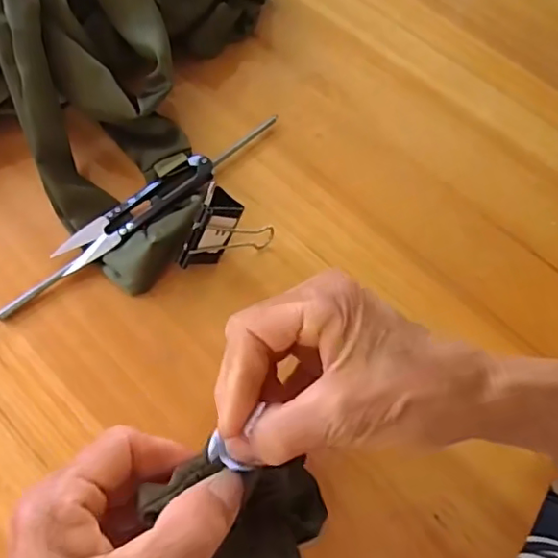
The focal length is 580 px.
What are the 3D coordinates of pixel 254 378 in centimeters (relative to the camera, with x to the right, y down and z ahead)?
(-1.0, 3.8, 22.4)

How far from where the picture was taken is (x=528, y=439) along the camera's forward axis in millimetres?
243

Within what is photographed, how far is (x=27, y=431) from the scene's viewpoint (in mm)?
293

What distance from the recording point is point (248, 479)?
0.779 feet

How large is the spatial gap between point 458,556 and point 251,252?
0.183 metres

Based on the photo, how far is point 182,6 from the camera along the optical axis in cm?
36.0

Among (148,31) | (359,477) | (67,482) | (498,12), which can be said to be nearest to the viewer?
(67,482)

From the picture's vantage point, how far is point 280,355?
268 millimetres

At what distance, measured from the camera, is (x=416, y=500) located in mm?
291

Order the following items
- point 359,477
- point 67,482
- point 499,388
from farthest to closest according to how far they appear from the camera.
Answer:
1. point 359,477
2. point 499,388
3. point 67,482

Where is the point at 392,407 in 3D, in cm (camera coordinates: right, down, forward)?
(4.1, 4.6, 21.7)

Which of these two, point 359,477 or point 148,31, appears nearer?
point 359,477

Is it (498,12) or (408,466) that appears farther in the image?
(498,12)

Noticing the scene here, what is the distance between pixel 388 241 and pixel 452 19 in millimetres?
194

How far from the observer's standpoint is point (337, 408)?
0.708 ft

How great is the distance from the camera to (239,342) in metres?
0.224

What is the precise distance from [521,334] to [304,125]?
0.180m

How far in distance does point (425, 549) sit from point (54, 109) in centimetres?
29.8

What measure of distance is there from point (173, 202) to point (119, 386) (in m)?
0.107

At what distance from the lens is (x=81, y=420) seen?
0.296 meters

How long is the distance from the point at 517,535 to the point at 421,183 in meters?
0.194

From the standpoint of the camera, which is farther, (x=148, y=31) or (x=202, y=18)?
(x=202, y=18)

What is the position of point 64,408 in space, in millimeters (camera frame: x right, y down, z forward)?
(-110, 66, 298)
